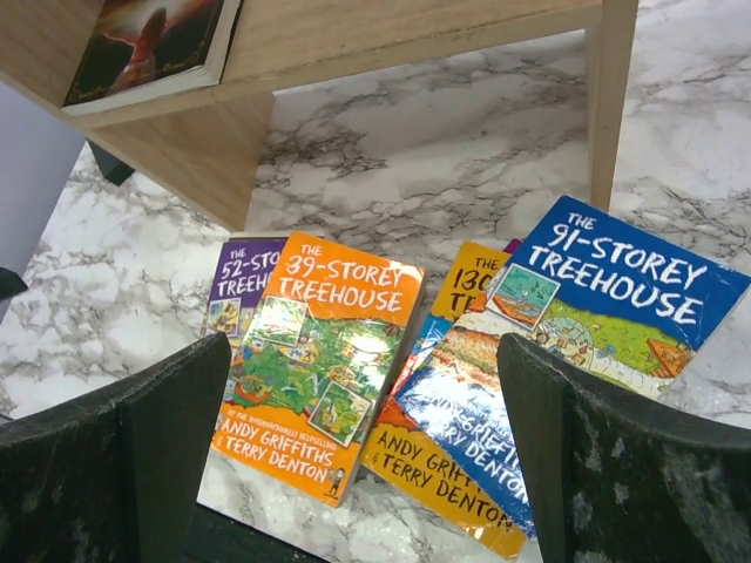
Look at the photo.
If the arms must not cross, with one working from the image's left and the other from its right, which object goes to the left arm, the orange-yellow book at [317, 363] or the blue book at [624, 304]?
(A) the orange-yellow book (B) the blue book
A
To separate the orange-yellow book at [317, 363] from the blue book at [624, 304] by inserting the gripper between them, on which side of the blue book at [624, 304] does it enter in the image, left or right?
(A) right (B) left
B
